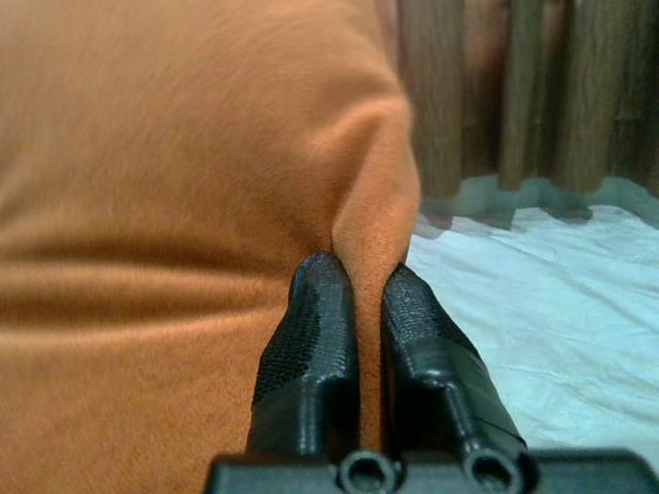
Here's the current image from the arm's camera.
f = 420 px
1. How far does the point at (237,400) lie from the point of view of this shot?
92 mm.
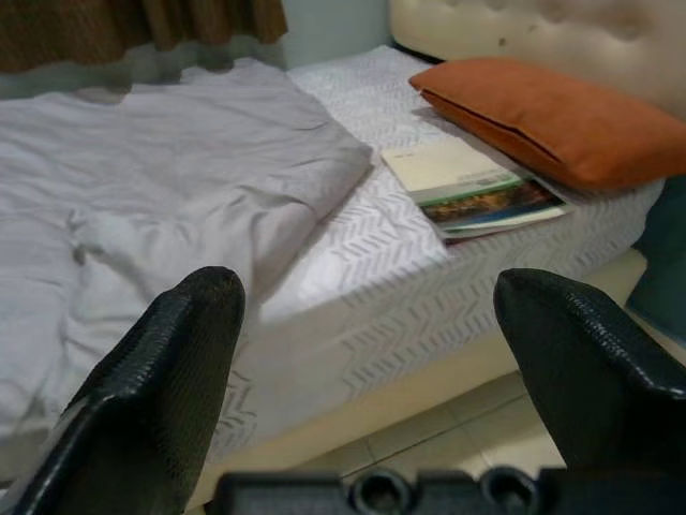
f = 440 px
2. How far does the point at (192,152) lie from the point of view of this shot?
820 mm.
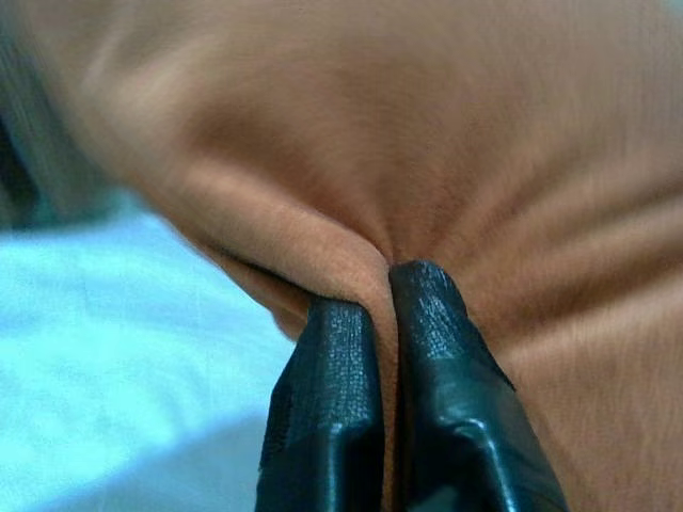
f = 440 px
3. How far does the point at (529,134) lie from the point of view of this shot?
99 mm.
